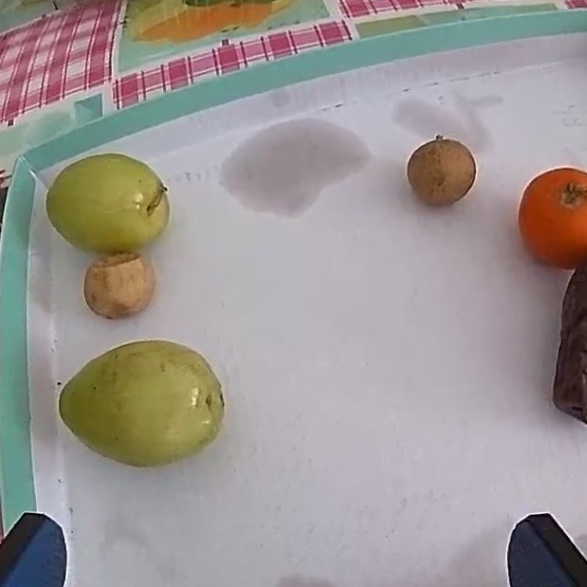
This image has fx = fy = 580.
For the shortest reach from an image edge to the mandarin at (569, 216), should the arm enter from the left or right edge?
Right
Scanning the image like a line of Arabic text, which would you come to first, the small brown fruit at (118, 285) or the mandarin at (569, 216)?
The mandarin
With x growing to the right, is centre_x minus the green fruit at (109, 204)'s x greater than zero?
Yes
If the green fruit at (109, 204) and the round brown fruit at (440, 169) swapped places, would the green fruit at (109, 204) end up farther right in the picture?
Yes
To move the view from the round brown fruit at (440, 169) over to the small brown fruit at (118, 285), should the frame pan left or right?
Left
